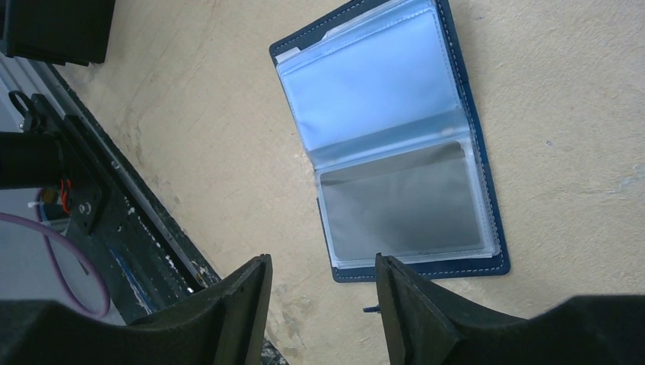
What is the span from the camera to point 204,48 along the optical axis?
0.27 metres

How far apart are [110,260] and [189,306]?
34.8 cm

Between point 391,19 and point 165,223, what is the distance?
0.888ft

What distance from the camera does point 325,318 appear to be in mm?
229

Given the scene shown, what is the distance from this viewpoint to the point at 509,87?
0.16 m

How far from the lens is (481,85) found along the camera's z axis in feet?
0.55

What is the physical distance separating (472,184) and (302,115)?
0.342 feet

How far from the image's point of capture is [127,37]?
1.056 feet

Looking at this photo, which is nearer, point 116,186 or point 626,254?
point 626,254

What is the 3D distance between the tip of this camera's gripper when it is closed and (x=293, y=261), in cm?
9.8

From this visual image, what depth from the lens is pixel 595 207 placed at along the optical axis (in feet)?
0.49

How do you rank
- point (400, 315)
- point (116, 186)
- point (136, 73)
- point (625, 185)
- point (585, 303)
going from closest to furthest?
point (585, 303), point (400, 315), point (625, 185), point (136, 73), point (116, 186)

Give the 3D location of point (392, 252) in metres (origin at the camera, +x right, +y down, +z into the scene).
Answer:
(0.037, 0.038, 0.190)

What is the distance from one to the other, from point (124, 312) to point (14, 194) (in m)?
0.31

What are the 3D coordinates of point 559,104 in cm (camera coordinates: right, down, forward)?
(10.7, -3.8, 15.2)

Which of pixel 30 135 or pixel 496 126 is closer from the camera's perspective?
pixel 496 126

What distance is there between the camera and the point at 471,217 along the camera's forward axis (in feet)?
0.55

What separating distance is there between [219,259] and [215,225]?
29 millimetres

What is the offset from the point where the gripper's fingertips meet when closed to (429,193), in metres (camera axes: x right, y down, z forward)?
(0.056, -0.023, 0.028)

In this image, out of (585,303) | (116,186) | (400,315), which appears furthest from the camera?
(116,186)

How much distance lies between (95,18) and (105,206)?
192 millimetres

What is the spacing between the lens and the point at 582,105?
0.15 metres

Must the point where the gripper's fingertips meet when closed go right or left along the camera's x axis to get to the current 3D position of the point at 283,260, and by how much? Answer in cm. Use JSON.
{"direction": "left", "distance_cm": 3.2}

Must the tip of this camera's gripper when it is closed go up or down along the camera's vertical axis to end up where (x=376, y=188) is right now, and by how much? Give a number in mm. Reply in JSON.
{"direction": "up", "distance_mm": 25}

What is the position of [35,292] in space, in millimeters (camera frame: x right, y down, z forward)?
(-428, 154, 476)

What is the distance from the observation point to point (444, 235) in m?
0.17

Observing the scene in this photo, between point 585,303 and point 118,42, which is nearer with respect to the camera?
point 585,303
